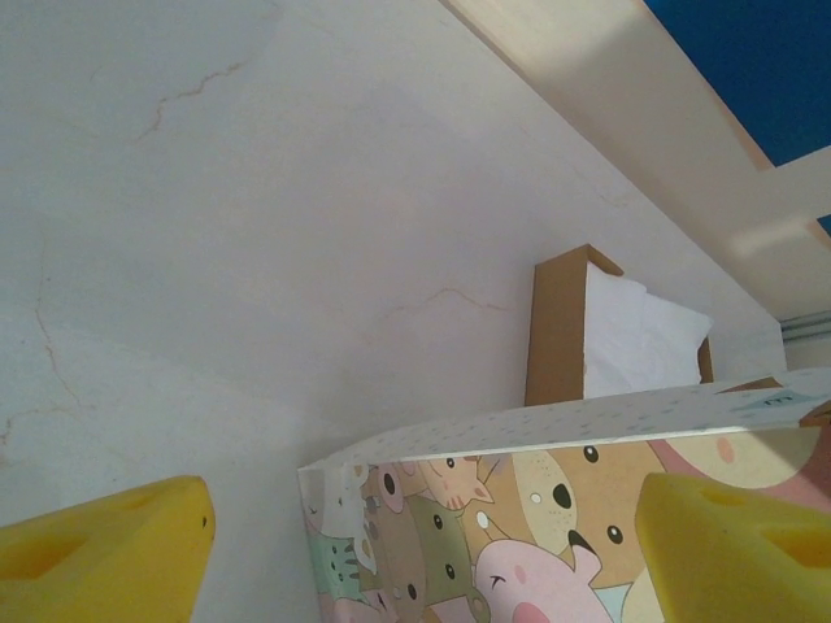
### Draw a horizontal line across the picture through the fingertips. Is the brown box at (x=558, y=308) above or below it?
Above.

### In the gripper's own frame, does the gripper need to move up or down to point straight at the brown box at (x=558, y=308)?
Down.

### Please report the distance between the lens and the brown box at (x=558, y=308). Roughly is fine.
~0.42 meters.

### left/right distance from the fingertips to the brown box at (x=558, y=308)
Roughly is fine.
Right: 0.11 meters.

